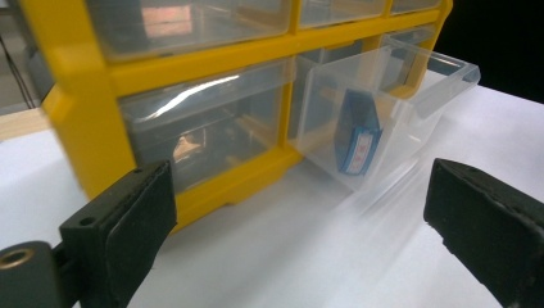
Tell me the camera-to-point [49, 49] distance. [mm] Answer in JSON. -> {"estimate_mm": 102}
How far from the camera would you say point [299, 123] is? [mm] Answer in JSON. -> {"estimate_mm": 225}
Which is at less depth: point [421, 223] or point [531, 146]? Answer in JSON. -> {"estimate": "point [421, 223]"}
